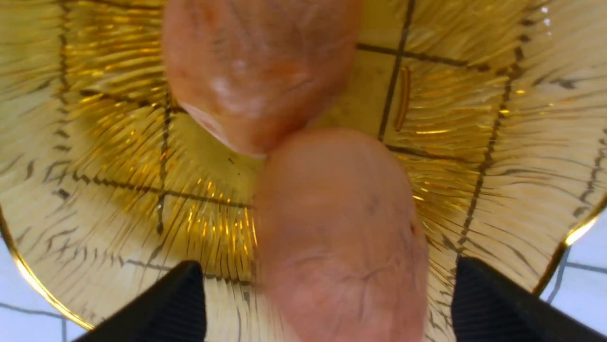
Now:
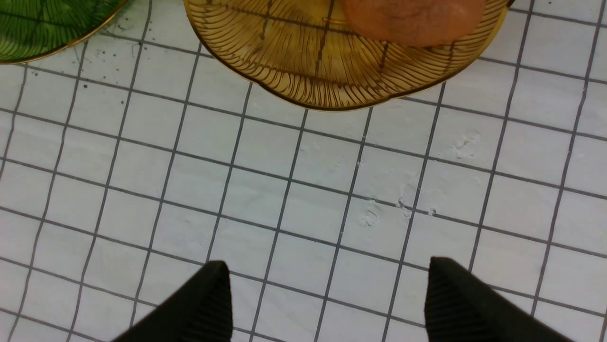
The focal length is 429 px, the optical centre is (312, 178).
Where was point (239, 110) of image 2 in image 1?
hidden
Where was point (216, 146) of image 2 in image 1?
out of view
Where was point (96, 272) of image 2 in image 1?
out of view
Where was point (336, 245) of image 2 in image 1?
out of view
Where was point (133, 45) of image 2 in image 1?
out of view
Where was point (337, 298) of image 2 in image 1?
out of view
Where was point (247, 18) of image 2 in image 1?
[131, 196]
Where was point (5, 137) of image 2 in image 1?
out of view
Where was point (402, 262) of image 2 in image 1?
out of view
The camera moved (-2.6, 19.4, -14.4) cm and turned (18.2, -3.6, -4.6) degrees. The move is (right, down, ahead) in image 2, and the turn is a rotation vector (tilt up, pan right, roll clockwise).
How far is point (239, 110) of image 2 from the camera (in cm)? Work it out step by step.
In image 1: hidden, so can't triangulate
Estimated depth ≈ 34.3 cm
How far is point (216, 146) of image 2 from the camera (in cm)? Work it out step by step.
In image 1: out of view, so can't triangulate
Estimated depth ≈ 34.4 cm
